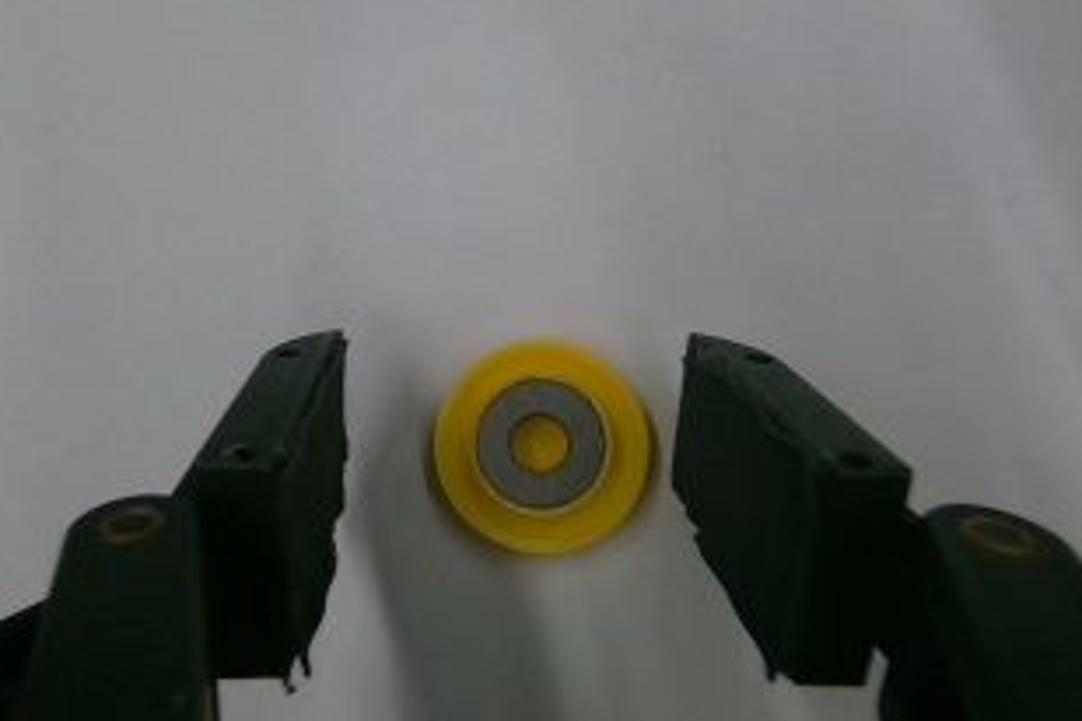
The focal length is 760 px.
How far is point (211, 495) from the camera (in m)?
0.07
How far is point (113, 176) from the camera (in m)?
0.13
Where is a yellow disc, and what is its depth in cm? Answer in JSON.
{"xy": [526, 530], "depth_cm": 10.5}
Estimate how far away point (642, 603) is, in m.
0.11
